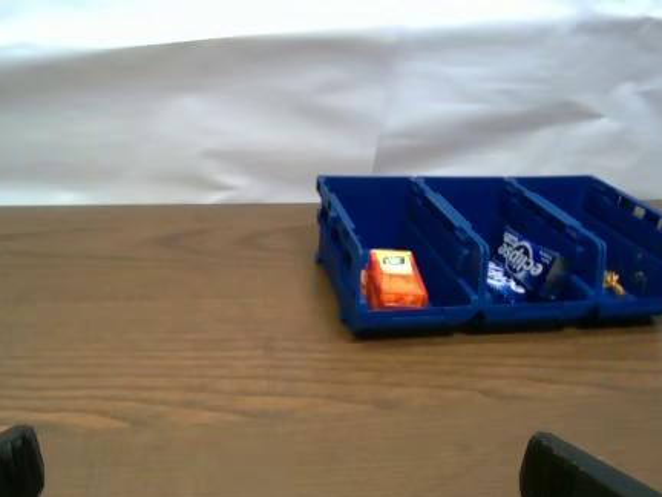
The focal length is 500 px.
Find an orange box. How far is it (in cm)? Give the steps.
Location: (393, 283)
Edge pixels: (362, 279), (422, 279)
Apparent size = 422 - 362 = 60 px
Real size ≈ 4.7 cm
Depth = focal length * real size / apparent size = 500 * 4.7 / 60 = 39.2 cm
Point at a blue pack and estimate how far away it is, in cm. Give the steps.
Location: (532, 263)
Edge pixels: (519, 282), (539, 246)
Apparent size = sqrt((539 - 519)^2 + (282 - 246)^2) = 41 px
Real size ≈ 3.7 cm
Depth = focal length * real size / apparent size = 500 * 3.7 / 41 = 45.1 cm
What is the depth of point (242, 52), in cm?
51.5
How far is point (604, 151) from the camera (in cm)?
61.4
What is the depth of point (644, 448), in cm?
32.1
